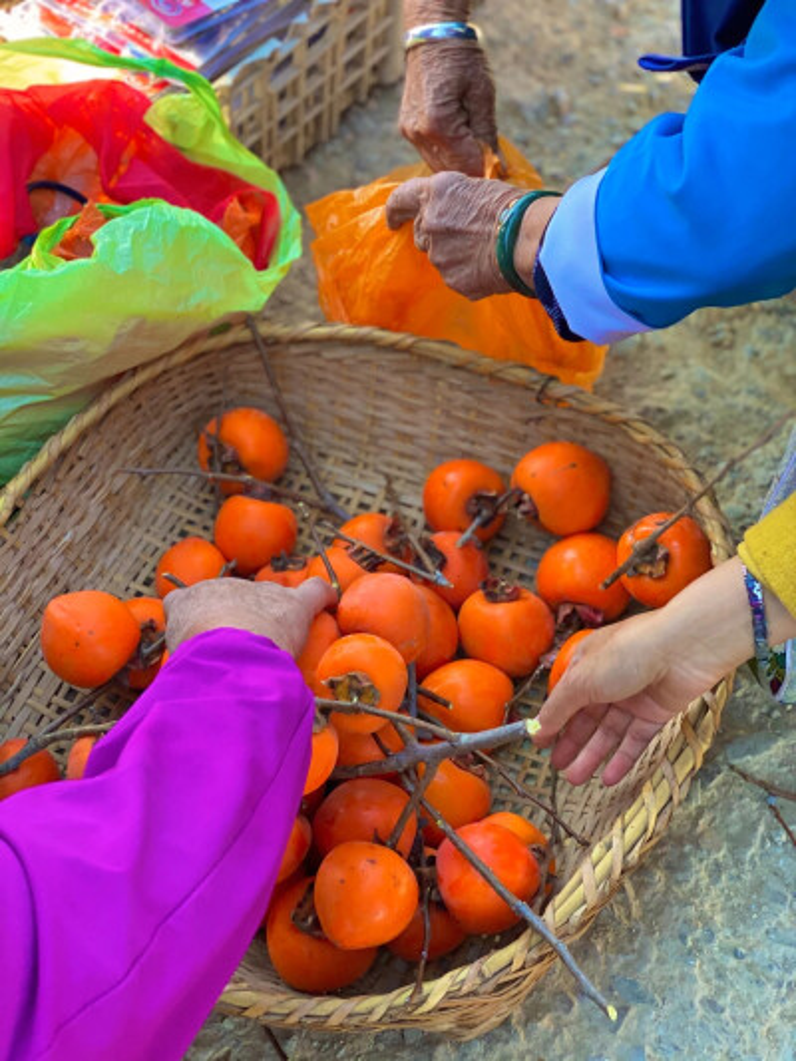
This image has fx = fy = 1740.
Query: What's the range from the camera to the orange plastic bag at pixel 422,293? (Unit: m)
Result: 1.34m
Query: The persimmon at pixel 309,948 — depth? (Unit: m)
Result: 1.05m
Query: Next: the blue jacket cuff or the spot at 128,148, which is closer to the camera?
Result: The blue jacket cuff
Query: For this image, determine the depth of the spot at 381,492. (Unit: m)
Result: 1.37m
Query: Estimate, in the real 3D scene, the distance from the orange plastic bag at pixel 422,293 to the persimmon at pixel 309,948. (Unit: m)
Result: 0.53m
Query: The blue jacket cuff at pixel 580,271 and the spot at 299,910: distance? (Unit: m)
Result: 0.42m
